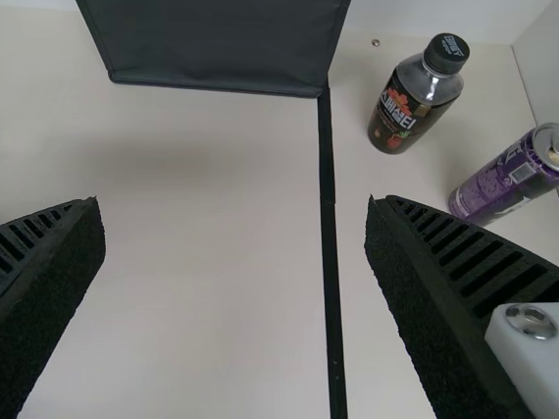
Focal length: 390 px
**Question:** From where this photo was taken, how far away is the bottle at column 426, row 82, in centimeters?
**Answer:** Its depth is about 40.1cm.

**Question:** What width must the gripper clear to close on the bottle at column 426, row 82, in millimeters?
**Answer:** 70mm, roughly.

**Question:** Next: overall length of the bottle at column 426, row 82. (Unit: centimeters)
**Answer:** 16.3cm, roughly.

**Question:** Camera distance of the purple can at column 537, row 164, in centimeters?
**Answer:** Approximately 35.0cm.

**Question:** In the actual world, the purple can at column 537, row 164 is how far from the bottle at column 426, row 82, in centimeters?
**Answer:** 13.0cm or so.

